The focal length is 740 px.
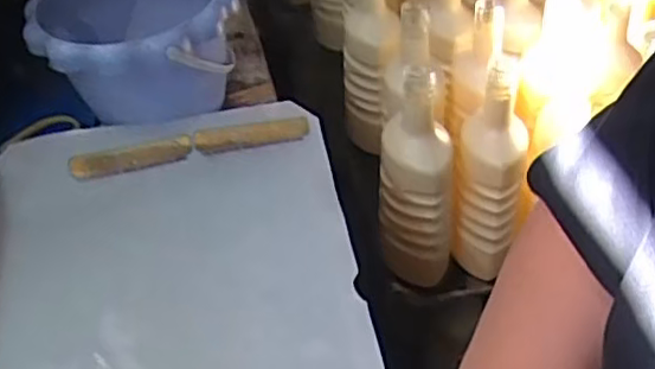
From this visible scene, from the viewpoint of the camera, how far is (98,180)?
607 millimetres

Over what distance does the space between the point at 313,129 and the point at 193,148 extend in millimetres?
97

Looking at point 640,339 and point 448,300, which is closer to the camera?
point 640,339

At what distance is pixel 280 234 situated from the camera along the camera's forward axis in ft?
1.840

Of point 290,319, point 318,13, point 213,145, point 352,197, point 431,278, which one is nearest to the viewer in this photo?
point 290,319

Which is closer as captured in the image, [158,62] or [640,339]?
[640,339]

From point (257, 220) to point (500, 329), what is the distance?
0.261m

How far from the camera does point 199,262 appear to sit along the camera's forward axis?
1.811 ft

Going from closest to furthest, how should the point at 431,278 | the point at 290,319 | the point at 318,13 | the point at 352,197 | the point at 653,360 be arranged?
the point at 653,360 → the point at 290,319 → the point at 431,278 → the point at 352,197 → the point at 318,13

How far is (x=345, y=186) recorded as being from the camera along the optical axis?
3.318 feet

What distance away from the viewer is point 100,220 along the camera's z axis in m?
0.585

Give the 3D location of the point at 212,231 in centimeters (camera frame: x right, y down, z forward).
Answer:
(-8.4, 3.5, 56.8)

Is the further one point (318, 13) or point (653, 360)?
point (318, 13)

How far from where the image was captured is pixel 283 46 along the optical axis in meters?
1.162

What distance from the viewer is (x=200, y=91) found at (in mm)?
616

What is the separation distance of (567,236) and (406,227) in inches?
16.22

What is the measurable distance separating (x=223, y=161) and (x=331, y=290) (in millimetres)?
154

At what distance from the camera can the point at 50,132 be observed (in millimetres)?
619

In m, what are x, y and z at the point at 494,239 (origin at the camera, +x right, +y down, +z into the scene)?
(0.174, 0.057, 0.762)

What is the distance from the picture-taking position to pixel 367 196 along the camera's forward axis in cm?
99.9

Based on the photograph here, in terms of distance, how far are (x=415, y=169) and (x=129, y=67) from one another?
0.913 feet

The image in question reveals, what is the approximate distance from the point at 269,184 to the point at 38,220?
0.561 ft

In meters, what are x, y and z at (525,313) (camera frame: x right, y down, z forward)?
(0.094, 0.061, 0.346)
